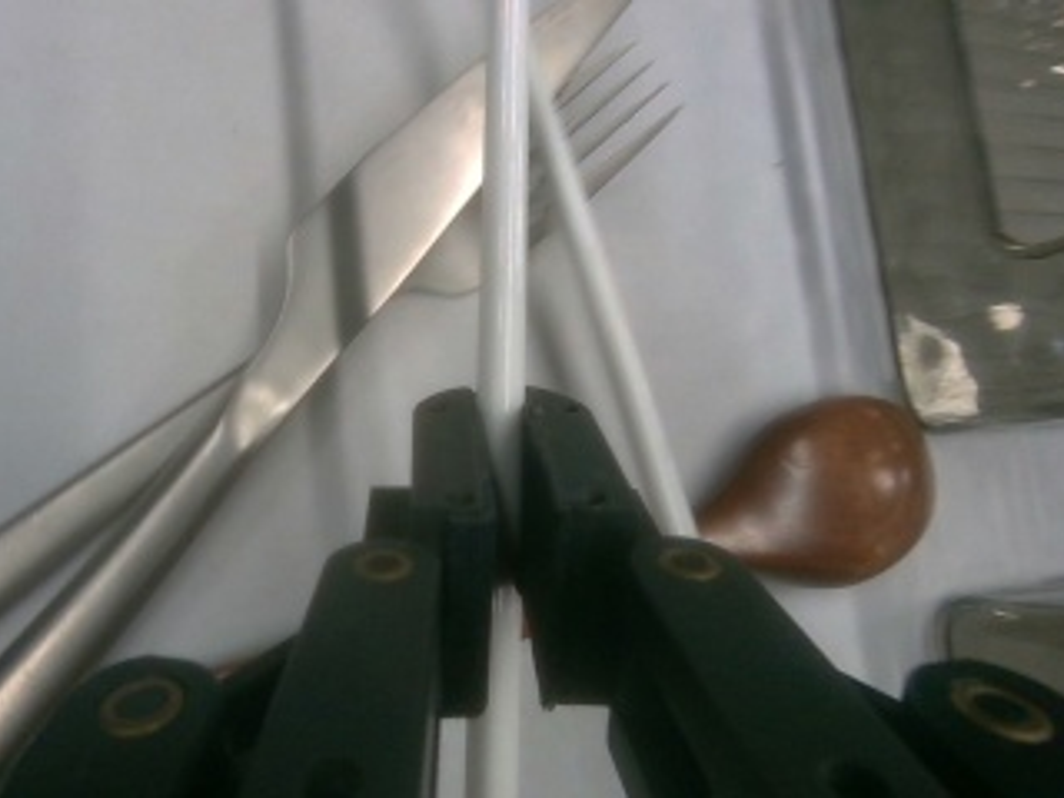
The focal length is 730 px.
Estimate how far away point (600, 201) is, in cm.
16.5
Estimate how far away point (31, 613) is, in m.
0.12
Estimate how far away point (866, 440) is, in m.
0.16
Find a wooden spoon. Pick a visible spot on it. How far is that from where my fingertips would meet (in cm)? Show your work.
Where the fingertips would meet: at (488, 442), depth ≈ 11.2 cm
Wooden spoon: at (822, 510), depth ≈ 15.3 cm
Forward = object depth − fingertip depth = 15.3 − 11.2 = 4.1 cm
Right of the fingertips ≈ 7.5 cm
Down from the fingertips ≈ 1.7 cm
Straight-line distance = √(forward² + right² + down²) = √(4.1² + 7.5² + 1.7²) = 8.7 cm
